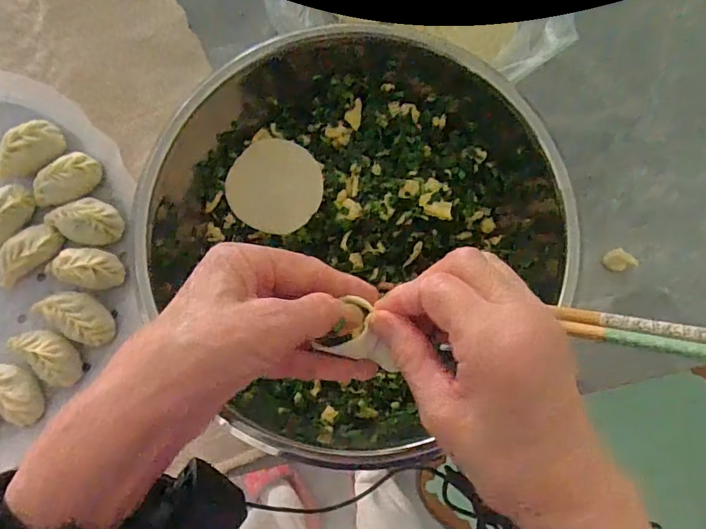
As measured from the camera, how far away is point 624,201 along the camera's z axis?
38.4cm

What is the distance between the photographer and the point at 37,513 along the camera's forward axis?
15.9 cm

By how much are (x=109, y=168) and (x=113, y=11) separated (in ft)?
0.416

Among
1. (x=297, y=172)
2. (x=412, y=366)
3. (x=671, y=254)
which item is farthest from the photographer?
(x=671, y=254)

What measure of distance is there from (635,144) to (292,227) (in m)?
0.278

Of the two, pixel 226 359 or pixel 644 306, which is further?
pixel 644 306

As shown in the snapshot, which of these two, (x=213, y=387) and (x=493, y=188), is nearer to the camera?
(x=213, y=387)

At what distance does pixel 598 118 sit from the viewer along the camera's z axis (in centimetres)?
39.6

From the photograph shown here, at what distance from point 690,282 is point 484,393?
276 mm

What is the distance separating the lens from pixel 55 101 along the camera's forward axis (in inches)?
14.78

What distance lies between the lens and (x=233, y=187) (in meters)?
0.343

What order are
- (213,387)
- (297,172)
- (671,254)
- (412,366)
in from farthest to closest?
(671,254) → (297,172) → (412,366) → (213,387)

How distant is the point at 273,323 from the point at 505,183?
0.217m

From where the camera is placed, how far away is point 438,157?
34.7 centimetres

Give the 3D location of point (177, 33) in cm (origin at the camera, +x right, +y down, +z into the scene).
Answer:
(-13.7, -18.0, 38.9)

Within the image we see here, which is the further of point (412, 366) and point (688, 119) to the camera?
point (688, 119)

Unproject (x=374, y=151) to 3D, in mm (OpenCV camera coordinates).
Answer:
(15, -80, 351)

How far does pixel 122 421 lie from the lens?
169mm

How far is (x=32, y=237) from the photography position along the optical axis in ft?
1.130

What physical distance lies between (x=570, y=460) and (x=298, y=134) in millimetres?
264

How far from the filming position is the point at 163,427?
0.586 feet

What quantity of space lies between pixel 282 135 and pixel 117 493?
0.806 feet

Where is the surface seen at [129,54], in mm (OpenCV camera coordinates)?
(-173, -162, 386)
